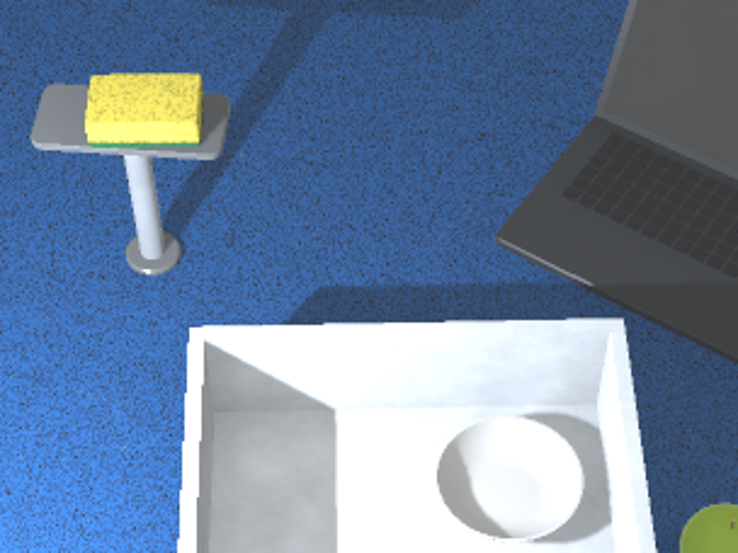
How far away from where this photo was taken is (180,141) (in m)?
1.591

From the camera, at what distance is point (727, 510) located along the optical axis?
1.487 meters

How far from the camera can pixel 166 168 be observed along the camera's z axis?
1851 mm

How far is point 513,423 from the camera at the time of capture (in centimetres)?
160.1

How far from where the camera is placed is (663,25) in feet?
5.911

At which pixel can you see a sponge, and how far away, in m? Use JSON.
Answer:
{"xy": [144, 112], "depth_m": 1.580}

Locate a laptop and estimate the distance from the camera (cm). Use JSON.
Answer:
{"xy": [724, 163], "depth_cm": 182.2}

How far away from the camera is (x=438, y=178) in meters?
1.841
